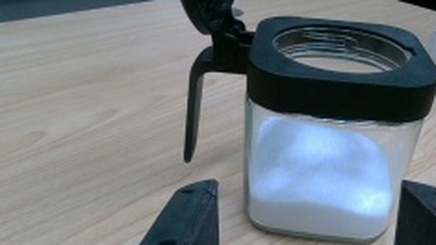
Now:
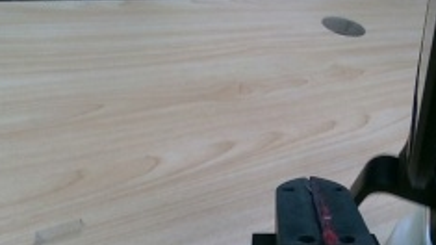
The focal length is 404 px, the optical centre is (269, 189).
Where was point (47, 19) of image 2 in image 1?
out of view
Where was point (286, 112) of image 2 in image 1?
[168, 80]
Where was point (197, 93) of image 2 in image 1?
[80, 80]
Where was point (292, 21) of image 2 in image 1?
[172, 15]
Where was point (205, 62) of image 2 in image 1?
[87, 56]
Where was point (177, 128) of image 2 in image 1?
[60, 108]
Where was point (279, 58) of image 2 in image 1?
[160, 43]
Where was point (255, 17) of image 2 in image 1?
[136, 18]
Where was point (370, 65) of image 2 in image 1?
hidden
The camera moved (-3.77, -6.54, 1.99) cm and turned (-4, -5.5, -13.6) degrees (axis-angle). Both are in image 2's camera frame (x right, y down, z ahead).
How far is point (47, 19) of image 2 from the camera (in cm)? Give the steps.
In image 1: out of view, so can't triangulate
Depth by eye ≈ 33.7 cm
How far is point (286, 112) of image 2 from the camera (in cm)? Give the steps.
In image 1: (168, 80)
Lens distortion: small
Corrected for the turn = (168, 80) rotated by (4, 5.5, 13.6) degrees = (238, 35)
Disparity in y = 35 - 112 = -77 px
Pixels from centre = 35 - 189 = -154 px
Depth = (focal length * move down - pixels from centre * move ahead) / disparity = (404 * (-6.54) - (-154) * 1.99) / (-77) = (-2642.16 - (-306.46)) / (-77) = -2335.7 / (-77) = 30.3 cm
